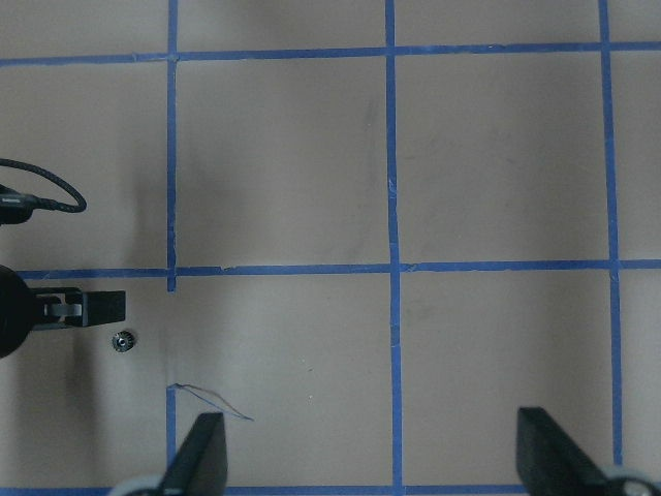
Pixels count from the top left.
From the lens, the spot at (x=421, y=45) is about 21.0 in away.
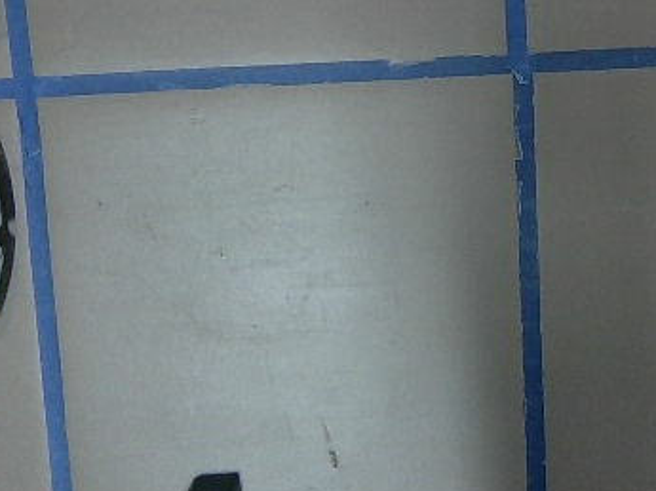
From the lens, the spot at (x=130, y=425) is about 18.6 in away.
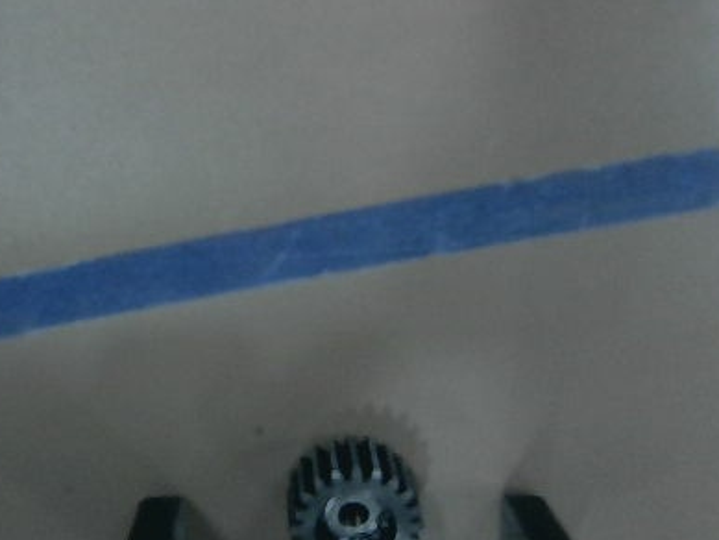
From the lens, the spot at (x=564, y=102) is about 5.3 in away.
